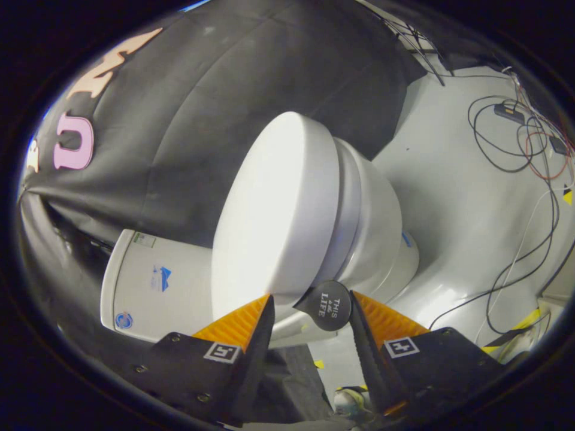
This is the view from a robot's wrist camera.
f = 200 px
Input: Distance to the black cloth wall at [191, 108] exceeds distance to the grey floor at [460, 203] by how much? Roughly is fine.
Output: My estimate is 12 centimeters.
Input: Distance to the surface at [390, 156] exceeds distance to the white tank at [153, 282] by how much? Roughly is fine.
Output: My estimate is 21 centimeters.
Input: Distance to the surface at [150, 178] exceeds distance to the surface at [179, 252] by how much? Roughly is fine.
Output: My estimate is 11 centimeters.
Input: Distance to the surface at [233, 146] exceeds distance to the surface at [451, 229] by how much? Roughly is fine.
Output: My estimate is 24 centimeters.
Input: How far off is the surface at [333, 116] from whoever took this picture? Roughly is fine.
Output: The surface at [333, 116] sits about 52 centimeters away.
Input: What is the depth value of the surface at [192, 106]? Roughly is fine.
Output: About 44 centimeters from the camera.
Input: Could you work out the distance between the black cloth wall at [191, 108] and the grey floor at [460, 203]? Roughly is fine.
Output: Around 76 centimeters, point to point.
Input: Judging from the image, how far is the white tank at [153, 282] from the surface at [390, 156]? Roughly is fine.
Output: The distance is about 81 centimeters.
